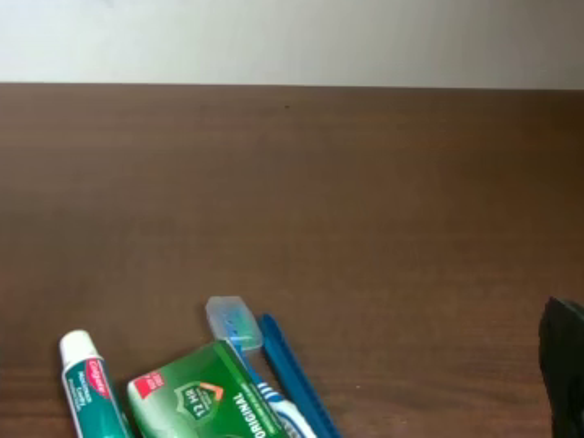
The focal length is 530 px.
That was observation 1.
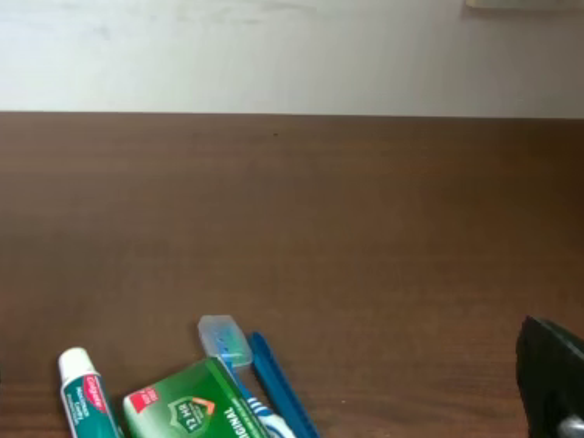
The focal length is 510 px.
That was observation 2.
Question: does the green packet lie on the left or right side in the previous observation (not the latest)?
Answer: left

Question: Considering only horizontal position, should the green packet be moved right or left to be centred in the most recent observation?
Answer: right

